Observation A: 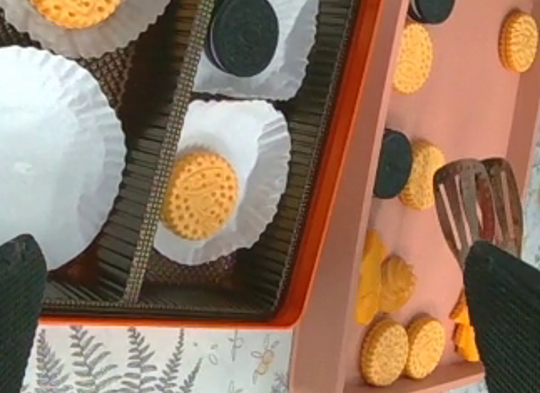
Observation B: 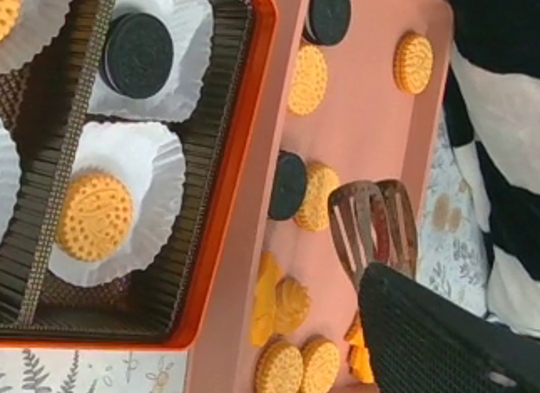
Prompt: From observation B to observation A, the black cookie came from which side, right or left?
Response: left

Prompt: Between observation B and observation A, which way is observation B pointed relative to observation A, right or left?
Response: right

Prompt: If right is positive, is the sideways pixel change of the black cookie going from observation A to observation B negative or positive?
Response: negative

